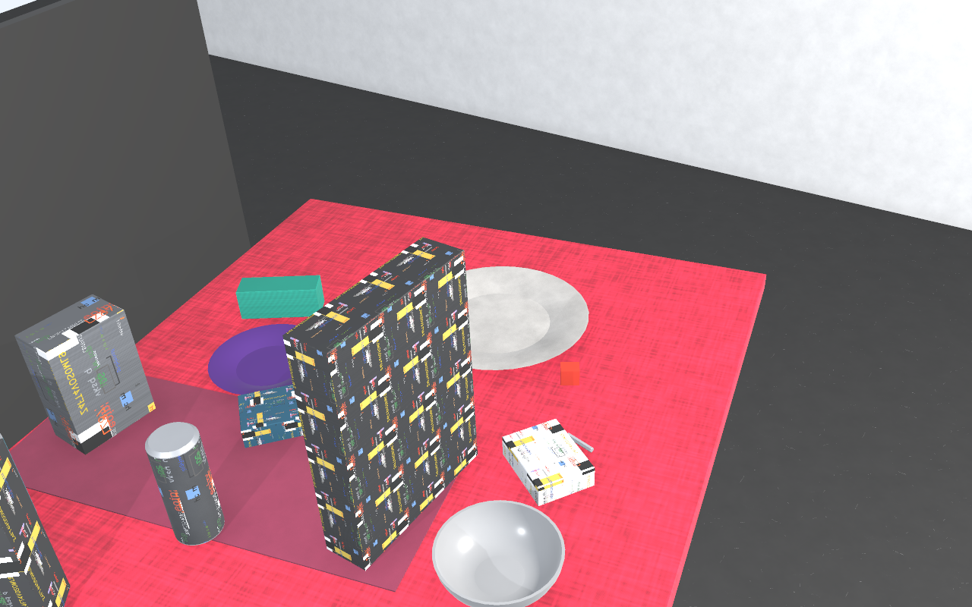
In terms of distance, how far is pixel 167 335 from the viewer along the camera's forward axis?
1.289 m

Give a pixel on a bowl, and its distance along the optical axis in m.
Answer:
[498, 554], 0.931 m

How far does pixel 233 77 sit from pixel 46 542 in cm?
393.0

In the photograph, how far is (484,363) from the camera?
46.55 inches

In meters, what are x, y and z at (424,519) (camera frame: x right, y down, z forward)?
(-0.066, 0.234, 0.978)

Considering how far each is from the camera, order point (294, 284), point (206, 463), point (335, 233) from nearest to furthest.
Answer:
point (206, 463) < point (294, 284) < point (335, 233)

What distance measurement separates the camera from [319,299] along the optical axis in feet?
4.293

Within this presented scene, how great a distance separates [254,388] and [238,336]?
0.390ft

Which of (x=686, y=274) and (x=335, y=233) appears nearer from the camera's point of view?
(x=686, y=274)

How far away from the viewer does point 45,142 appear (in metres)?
1.275

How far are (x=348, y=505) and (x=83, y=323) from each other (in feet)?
1.352

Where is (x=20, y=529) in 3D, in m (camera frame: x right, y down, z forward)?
(-0.426, 0.207, 0.827)

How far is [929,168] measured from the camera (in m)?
2.929

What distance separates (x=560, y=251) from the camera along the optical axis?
143.7cm

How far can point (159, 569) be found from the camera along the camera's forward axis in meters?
0.938

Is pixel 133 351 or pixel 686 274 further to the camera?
pixel 686 274

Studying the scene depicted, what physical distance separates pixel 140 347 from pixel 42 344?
0.255 metres

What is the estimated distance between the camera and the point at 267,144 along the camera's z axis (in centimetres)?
376.6
